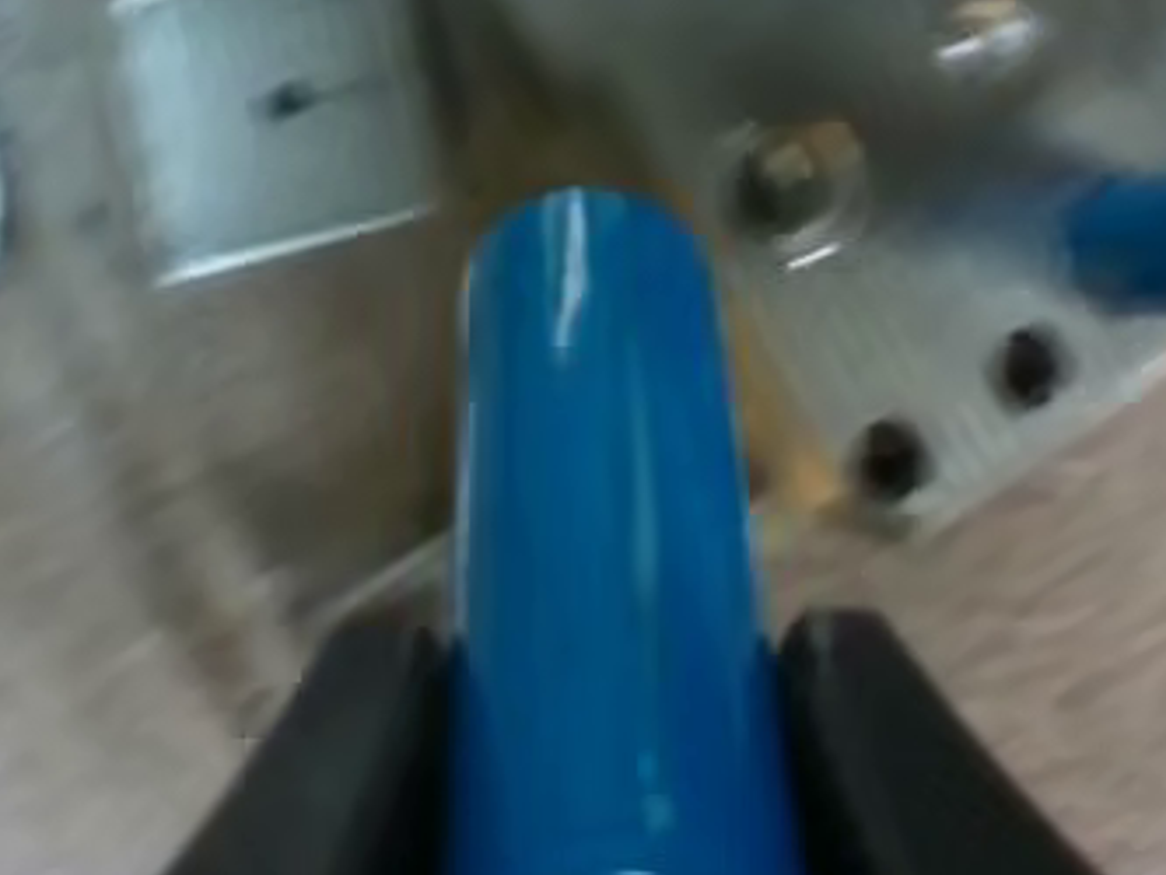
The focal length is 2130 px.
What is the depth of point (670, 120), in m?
0.265
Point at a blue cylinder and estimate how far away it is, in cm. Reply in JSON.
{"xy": [621, 771], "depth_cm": 9.0}
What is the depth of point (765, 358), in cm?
26.8
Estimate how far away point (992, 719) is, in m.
0.334
